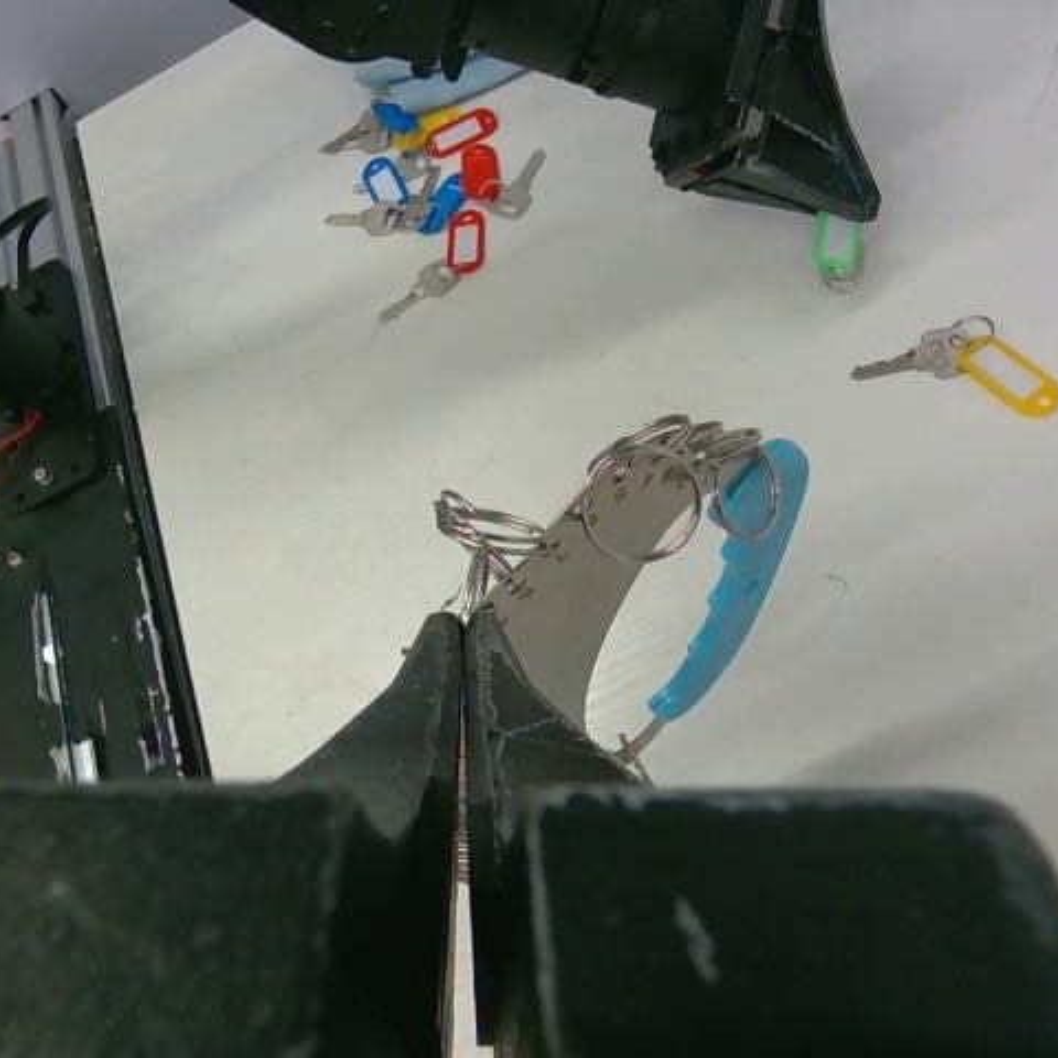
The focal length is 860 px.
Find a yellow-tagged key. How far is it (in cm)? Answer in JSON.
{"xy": [997, 364], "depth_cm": 38.9}
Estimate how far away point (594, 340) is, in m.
0.459
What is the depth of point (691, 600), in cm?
38.9
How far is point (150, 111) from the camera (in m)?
0.661
